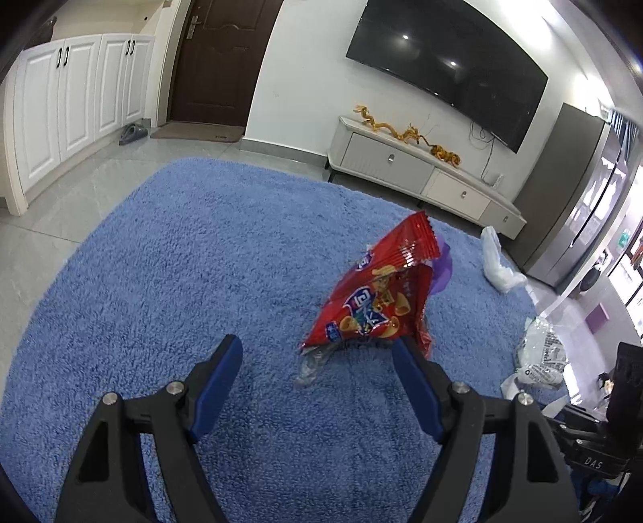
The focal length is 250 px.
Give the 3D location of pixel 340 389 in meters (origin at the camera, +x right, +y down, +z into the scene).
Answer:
(0.014, 0.073, 0.141)

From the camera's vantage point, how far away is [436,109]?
1321 mm

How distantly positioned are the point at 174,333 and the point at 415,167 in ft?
5.26

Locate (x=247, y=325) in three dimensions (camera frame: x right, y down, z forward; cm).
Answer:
(-4.6, 3.5, 15.5)

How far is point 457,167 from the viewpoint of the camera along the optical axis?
1525mm

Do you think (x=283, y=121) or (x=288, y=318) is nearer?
(x=288, y=318)

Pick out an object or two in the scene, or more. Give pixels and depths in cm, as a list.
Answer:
- red snack bag (378, 294): 13.9 cm
- blue rug (181, 262): 17.3 cm
- TV cabinet (402, 165): 138.3 cm

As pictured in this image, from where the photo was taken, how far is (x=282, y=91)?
4.248 feet

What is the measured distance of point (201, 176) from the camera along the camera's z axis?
0.27 metres

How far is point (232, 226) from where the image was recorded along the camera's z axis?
21.9 centimetres

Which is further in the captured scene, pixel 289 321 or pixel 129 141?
pixel 129 141

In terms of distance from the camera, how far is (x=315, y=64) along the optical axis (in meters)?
1.16

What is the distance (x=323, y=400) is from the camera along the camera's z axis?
0.438 ft

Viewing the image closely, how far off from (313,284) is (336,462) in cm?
13.2

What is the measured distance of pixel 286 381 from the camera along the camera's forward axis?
13.6 cm

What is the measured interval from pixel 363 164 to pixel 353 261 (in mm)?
1348

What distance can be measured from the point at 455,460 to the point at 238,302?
0.15 meters
